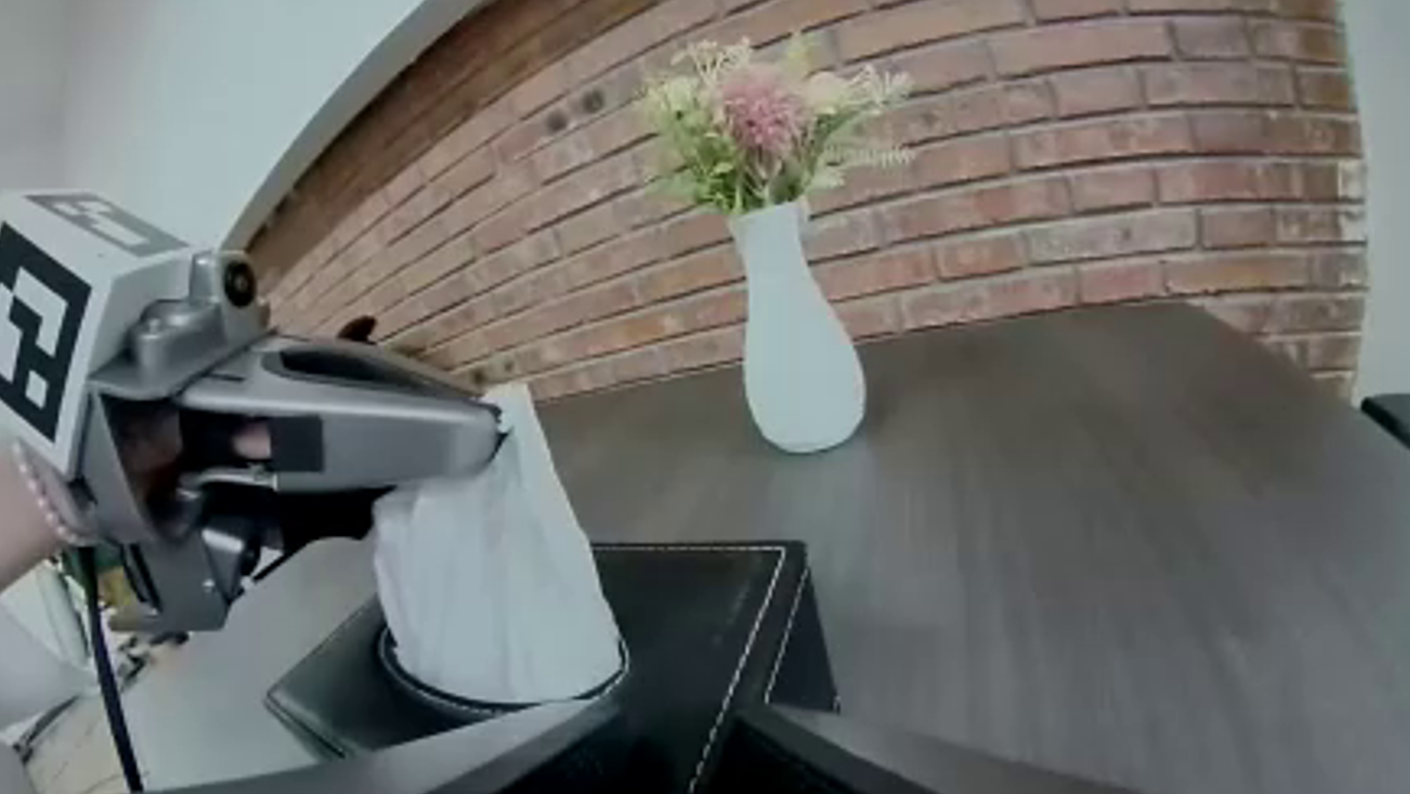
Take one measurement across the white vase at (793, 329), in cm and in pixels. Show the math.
Actual span ≈ 8.4 cm
Edges: (744, 339), (843, 319)
Span in the image = √((843 - 744)² + (339 - 319)²) = 101 px
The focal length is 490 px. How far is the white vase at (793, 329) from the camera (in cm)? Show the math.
Depth = focal length · actual span / span in the image = 490 · 8.4 / 101 = 40.8 cm
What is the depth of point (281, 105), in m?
0.663
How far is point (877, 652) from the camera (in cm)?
22.6
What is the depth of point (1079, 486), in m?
0.269
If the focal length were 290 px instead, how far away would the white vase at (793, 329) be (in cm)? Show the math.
Depth = focal length · actual span / span in the image = 290 · 8.4 / 101 = 24.1 cm
